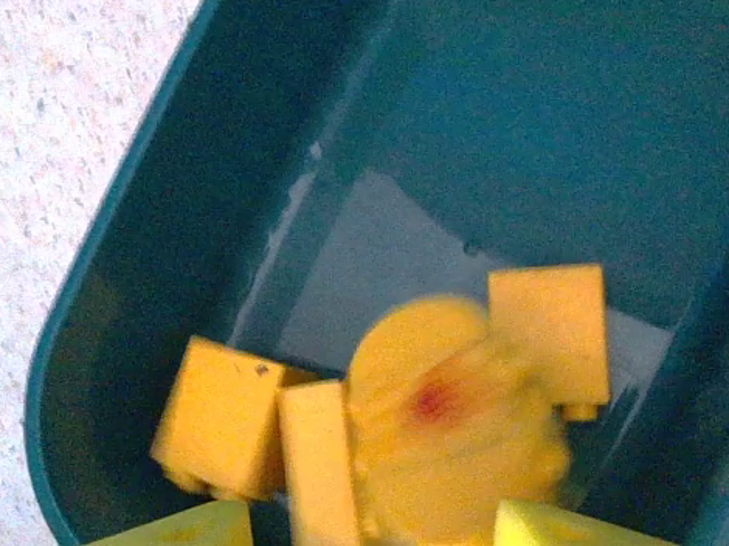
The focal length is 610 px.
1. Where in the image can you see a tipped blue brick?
Not in this picture.
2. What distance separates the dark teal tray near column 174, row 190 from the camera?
177 millimetres.
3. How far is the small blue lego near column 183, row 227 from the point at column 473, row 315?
Small blue lego not found.
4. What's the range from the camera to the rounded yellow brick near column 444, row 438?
148 millimetres.
